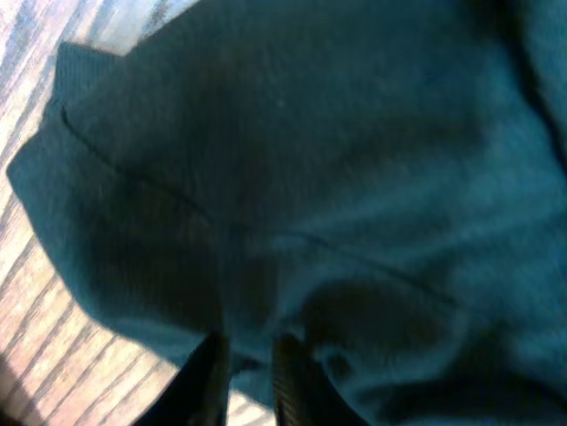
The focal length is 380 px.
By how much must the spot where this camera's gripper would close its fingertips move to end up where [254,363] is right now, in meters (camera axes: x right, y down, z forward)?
(-0.001, 0.015, 0.031)

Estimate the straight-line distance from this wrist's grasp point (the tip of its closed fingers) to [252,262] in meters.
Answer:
0.029

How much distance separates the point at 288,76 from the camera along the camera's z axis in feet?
0.318

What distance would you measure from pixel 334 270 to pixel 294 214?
22 mm

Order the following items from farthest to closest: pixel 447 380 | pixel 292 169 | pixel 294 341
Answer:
pixel 447 380 > pixel 292 169 > pixel 294 341

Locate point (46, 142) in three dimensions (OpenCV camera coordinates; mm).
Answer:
(-66, -20, 100)

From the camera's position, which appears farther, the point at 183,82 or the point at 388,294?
the point at 388,294

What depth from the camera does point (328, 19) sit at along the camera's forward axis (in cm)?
9.1

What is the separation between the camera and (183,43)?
92 mm

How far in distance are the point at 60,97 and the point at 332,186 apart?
0.077 m

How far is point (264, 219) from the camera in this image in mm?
112

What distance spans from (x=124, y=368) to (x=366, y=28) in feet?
0.437

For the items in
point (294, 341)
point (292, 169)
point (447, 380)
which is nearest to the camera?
point (294, 341)

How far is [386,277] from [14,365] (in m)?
0.136

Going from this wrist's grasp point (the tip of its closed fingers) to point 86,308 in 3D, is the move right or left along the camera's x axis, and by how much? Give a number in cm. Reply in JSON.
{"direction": "left", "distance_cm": 5.4}

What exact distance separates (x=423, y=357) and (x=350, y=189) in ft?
0.199

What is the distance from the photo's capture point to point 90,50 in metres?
0.092

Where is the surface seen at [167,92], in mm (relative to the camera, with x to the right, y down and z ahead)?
(-30, -31, 97)

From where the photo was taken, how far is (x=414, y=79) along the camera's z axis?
99 mm

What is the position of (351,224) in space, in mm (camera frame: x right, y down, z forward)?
(19, 3, 111)

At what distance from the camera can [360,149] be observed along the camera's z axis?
103 millimetres

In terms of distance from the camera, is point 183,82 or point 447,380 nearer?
point 183,82

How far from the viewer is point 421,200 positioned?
108mm

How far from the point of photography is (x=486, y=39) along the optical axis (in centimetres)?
9.5

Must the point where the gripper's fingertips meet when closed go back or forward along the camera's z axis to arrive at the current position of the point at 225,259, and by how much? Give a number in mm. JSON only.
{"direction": "forward", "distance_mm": 21}

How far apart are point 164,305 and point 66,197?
4.4cm
